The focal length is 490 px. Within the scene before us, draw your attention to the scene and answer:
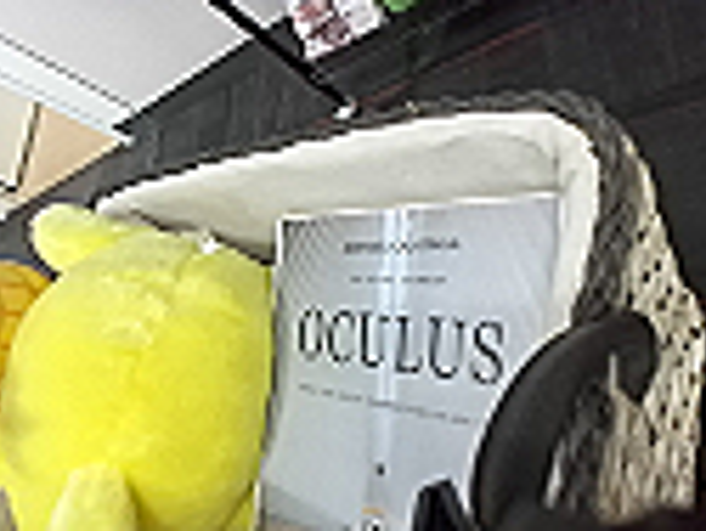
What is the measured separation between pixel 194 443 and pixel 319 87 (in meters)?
1.204

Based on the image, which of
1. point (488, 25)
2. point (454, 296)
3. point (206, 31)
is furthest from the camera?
point (206, 31)

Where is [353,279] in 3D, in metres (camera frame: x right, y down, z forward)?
(0.000, 0.008, 0.263)

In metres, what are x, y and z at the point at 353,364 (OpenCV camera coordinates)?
(0.000, 0.051, 0.255)

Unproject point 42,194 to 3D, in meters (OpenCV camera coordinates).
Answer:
(-1.596, -0.364, 2.630)

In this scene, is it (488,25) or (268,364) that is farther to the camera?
(488,25)

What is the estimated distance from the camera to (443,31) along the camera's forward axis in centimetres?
118.9

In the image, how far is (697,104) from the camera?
0.782 metres

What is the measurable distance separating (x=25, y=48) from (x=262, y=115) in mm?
936

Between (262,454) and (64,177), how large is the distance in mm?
2641

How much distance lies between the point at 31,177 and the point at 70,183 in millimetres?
591

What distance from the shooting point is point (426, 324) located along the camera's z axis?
231 mm

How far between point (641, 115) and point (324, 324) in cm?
82.2

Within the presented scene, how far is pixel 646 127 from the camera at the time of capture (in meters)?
0.824

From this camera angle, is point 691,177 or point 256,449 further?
point 691,177

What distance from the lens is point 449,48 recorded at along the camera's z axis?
3.811 feet

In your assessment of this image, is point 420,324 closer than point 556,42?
Yes

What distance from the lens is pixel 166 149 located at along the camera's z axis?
1.903 m

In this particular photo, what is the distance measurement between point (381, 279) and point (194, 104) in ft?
5.976

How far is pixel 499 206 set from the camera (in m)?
0.216

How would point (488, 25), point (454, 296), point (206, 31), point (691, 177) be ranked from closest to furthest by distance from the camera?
1. point (454, 296)
2. point (691, 177)
3. point (488, 25)
4. point (206, 31)

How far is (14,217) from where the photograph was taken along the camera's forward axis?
2795 millimetres

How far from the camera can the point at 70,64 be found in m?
1.863
